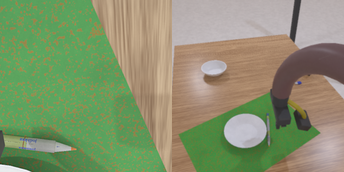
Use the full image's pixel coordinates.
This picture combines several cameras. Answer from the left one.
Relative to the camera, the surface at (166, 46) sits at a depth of 11.6 centimeters.
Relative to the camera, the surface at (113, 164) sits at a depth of 14.4 centimeters.
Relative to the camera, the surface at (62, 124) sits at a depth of 12.6 centimeters.
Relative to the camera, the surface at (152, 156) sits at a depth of 14.5 centimeters.
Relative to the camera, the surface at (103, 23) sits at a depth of 10.6 centimeters.
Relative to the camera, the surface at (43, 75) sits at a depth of 11.2 centimeters.
